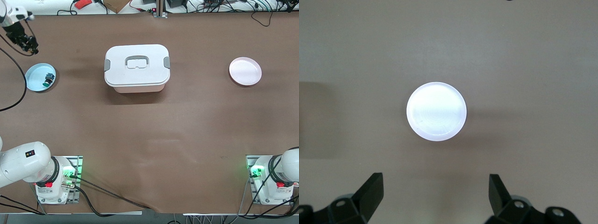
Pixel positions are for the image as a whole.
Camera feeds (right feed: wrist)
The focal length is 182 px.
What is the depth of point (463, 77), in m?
0.559
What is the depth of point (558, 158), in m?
0.591
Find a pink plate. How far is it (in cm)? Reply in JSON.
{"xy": [436, 111], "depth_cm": 57.1}
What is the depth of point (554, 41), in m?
0.536
